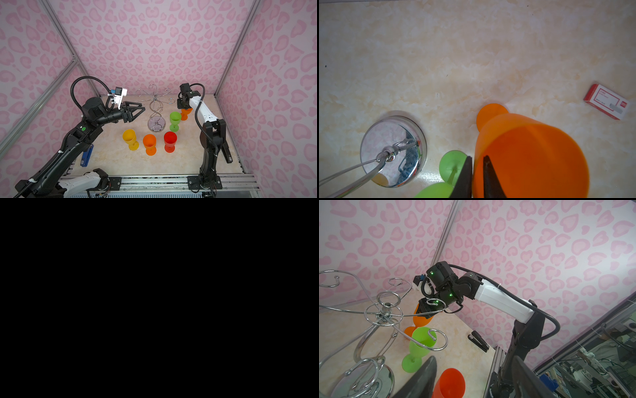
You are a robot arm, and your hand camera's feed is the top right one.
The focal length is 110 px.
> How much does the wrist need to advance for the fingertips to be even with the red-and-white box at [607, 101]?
~13.4 cm
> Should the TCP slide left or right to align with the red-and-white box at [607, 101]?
right
